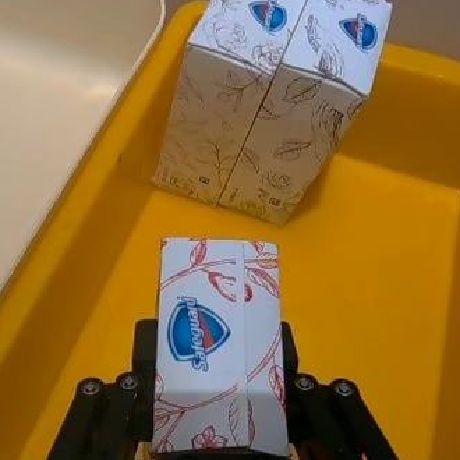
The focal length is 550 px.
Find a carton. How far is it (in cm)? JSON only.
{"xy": [321, 88], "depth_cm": 20.3}
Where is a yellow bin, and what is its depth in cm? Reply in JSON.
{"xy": [420, 246], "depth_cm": 28.1}
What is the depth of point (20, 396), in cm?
19.7
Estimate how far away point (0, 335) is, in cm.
17.5
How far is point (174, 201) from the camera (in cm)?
28.7
